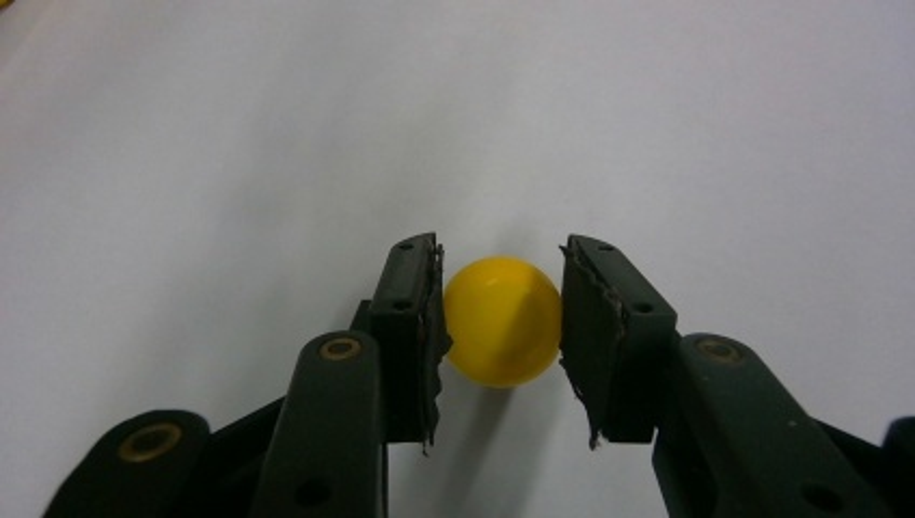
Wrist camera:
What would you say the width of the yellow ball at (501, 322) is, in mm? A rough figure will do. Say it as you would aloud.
Twenty-two millimetres.
